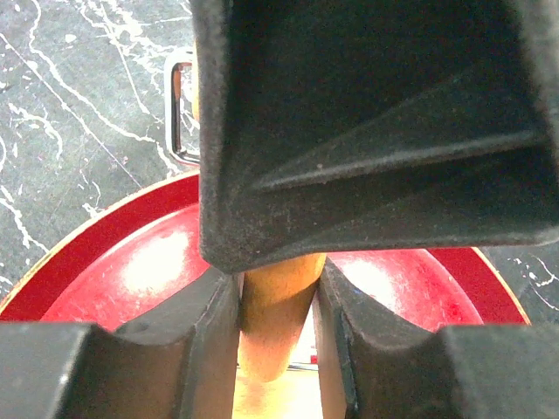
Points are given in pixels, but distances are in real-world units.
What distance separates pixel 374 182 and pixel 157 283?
0.521 ft

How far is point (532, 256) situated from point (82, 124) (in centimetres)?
29.8

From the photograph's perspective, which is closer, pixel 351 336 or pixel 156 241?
pixel 351 336

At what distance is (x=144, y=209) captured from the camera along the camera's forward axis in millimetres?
192

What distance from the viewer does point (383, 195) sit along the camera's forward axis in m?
0.07

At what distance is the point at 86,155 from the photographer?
0.684 ft

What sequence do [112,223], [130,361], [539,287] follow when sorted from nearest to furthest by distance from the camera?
[130,361], [112,223], [539,287]

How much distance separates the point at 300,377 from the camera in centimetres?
19.7

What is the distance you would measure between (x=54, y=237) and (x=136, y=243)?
1.61 inches

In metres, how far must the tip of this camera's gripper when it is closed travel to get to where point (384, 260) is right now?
0.10

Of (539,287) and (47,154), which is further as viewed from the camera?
(539,287)

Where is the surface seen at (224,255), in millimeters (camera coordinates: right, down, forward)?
(-13, 11, 90)

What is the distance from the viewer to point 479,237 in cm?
6.2

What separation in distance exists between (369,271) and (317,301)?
4.52 inches

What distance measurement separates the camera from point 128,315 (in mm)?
191

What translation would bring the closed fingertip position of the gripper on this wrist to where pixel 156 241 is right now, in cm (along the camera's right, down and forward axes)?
(-6.5, -0.2, 5.5)

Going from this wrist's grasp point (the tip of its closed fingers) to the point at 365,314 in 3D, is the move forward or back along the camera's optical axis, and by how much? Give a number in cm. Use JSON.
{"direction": "back", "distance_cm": 6.6}

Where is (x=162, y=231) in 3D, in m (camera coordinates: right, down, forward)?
(-0.063, 0.012, 0.206)

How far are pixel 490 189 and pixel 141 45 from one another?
8.99 inches

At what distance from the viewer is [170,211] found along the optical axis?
20.5 centimetres

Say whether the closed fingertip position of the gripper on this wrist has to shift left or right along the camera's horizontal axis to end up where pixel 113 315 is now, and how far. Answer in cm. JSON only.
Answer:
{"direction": "left", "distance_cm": 8.3}

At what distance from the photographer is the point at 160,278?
0.20 m

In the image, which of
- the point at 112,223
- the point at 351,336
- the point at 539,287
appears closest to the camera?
the point at 351,336

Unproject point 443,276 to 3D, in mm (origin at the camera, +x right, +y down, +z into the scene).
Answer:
(101, 41, 230)

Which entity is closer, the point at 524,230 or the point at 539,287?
the point at 524,230

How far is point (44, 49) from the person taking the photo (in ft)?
0.71
